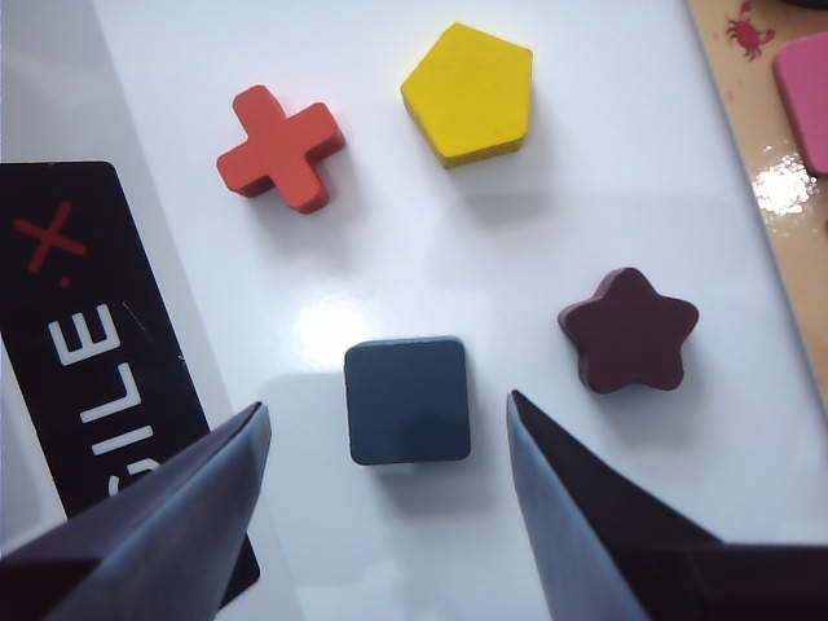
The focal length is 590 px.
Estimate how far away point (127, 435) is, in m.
0.22
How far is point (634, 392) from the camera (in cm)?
16.8
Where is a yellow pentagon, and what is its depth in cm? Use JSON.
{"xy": [468, 91], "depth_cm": 15.8}
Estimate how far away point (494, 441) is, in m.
0.17
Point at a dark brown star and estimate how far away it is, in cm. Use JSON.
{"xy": [630, 330], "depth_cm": 15.6}
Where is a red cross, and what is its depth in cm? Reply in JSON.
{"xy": [282, 146], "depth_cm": 16.0}
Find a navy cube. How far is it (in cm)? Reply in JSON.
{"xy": [406, 399], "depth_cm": 15.9}
